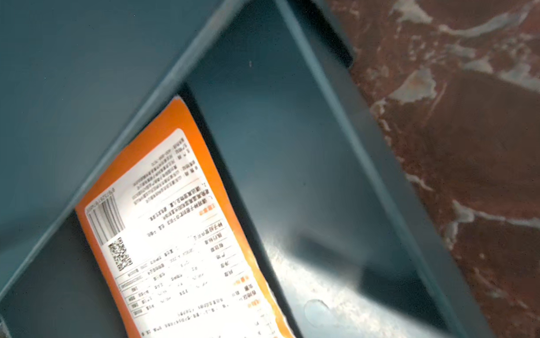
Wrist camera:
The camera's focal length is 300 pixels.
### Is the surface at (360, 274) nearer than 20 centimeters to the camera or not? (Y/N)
Y

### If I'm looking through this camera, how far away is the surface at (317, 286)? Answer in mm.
Close to 122 millimeters.

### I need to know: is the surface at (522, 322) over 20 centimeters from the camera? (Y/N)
N

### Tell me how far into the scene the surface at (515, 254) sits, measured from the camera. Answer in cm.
The camera is 10.1 centimeters from the surface at (515, 254).

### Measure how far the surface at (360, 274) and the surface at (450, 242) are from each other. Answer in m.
About 0.033 meters.

